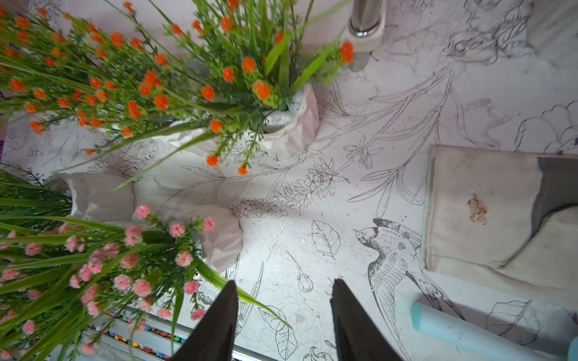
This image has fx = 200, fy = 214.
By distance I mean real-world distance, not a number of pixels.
Measured point to point, the spot at [306, 140] and the spot at [508, 167] are 21.0 cm apart.
The depth at the spot at [508, 167] is 20.9 cm.
Behind the spot at [347, 348], at a greater camera distance, sits the spot at [306, 140], by 17.2 cm.
